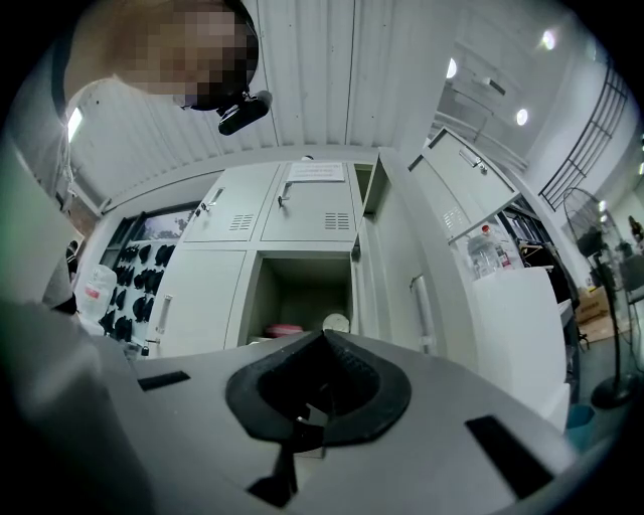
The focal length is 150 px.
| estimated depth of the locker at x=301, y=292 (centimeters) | 74.3 |
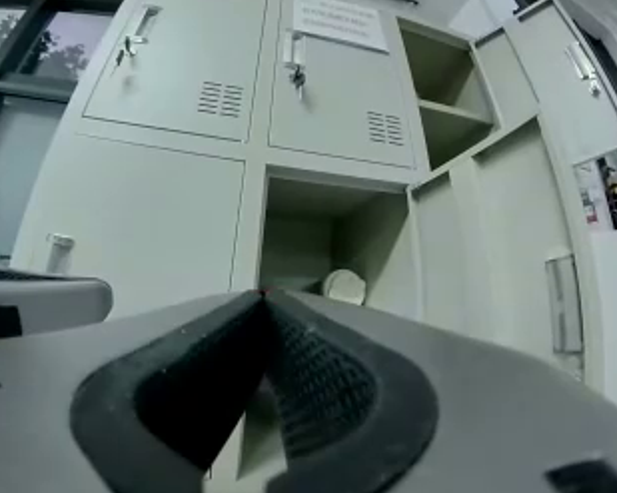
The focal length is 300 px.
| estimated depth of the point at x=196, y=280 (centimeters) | 37.3 |
